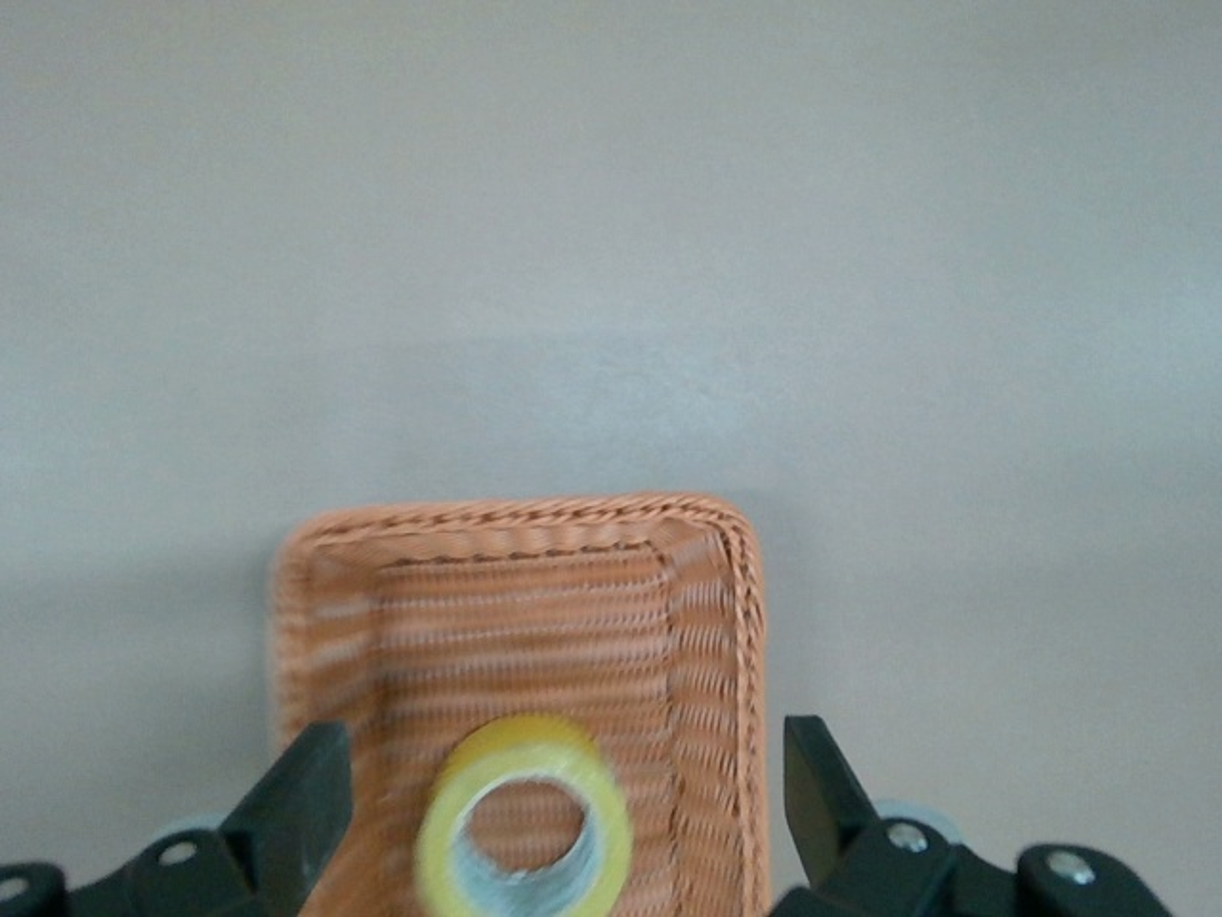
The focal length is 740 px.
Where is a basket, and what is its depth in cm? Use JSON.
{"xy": [608, 612], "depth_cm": 43.0}
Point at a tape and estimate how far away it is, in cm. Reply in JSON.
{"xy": [461, 883], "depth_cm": 38.6}
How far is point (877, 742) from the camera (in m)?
0.46
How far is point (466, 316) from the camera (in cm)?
42.6
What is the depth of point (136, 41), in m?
0.40
